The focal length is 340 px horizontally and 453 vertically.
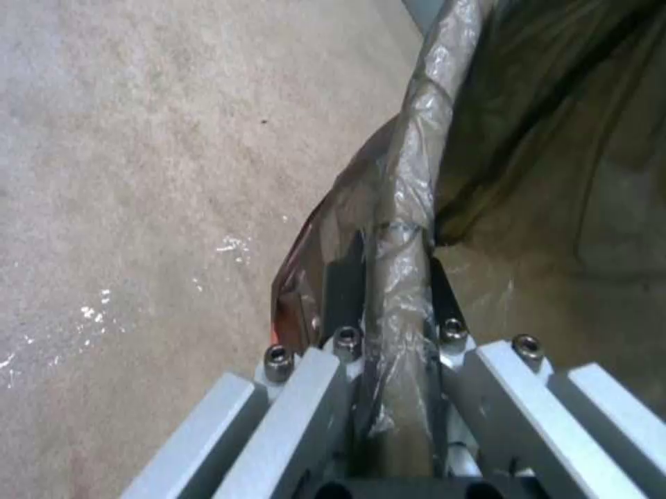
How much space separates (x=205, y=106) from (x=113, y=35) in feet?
0.47

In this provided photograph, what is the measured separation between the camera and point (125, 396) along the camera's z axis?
32.3cm

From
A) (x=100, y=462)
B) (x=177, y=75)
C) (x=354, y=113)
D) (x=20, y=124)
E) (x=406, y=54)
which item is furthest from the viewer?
(x=406, y=54)

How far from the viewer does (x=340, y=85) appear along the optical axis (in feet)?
2.18

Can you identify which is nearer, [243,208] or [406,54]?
[243,208]

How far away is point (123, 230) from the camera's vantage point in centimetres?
38.0

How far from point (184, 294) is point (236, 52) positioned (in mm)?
346

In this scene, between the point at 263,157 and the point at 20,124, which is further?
the point at 263,157

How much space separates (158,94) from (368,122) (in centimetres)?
36.5

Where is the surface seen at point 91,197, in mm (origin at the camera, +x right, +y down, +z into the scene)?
(-271, -49, 379)

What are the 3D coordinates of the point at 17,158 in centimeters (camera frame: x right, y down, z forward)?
(-33.8, -7.9, 36.2)

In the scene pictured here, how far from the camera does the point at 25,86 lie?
1.296 ft

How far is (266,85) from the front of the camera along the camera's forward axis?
573 mm

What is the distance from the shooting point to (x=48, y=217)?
0.35 metres

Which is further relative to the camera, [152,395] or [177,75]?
[177,75]

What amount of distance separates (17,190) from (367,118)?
52.6 cm

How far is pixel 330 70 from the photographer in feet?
2.19

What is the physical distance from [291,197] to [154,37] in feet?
0.90

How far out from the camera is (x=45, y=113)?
0.39 m

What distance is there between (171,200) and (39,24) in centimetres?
24.8

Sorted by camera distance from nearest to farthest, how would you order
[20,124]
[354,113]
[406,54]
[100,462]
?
1. [100,462]
2. [20,124]
3. [354,113]
4. [406,54]

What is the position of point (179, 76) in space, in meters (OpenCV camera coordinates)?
(-0.226, -0.199, 0.499)

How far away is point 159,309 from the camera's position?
1.198ft
